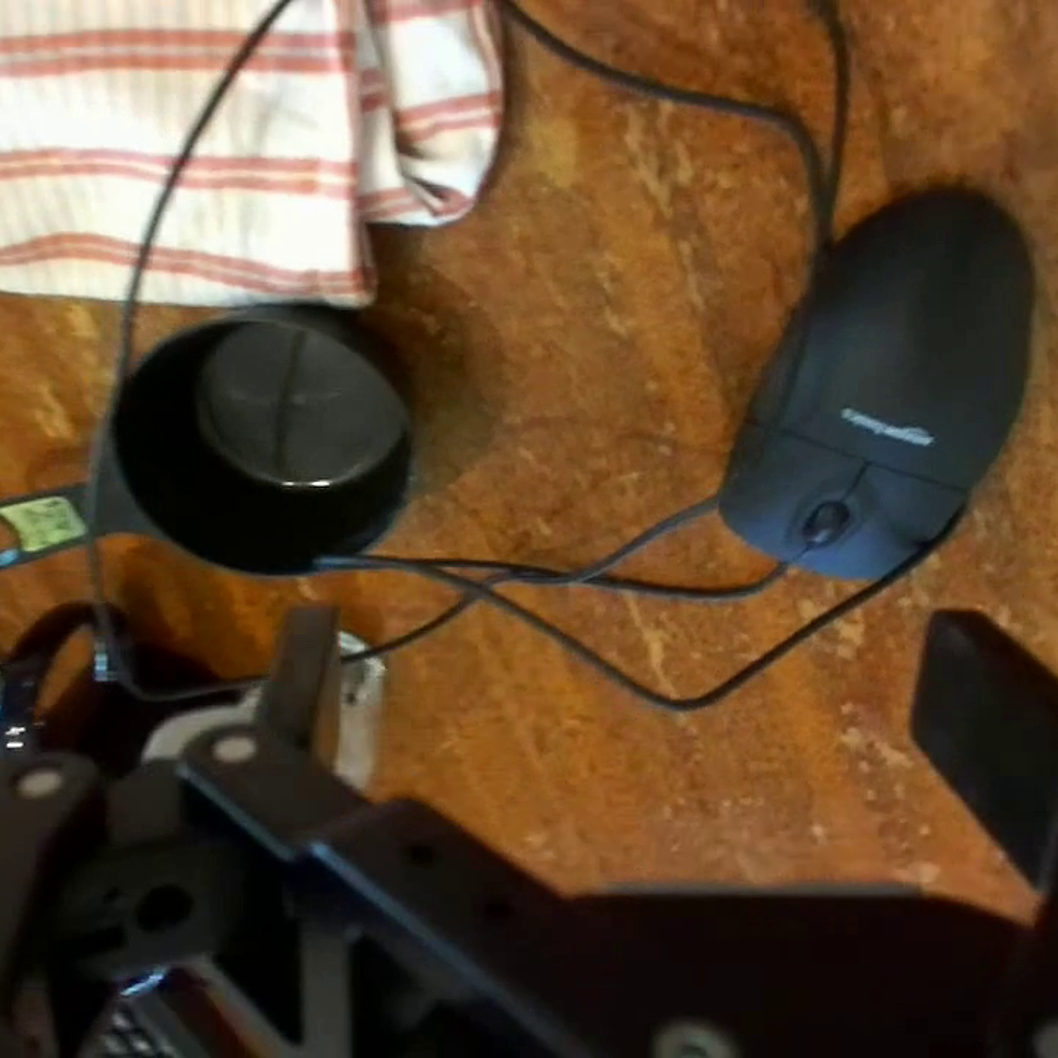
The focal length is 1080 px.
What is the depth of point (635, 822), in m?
0.397
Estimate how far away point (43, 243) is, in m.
0.307
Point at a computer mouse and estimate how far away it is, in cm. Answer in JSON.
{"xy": [891, 387], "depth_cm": 26.0}
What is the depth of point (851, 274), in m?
0.260
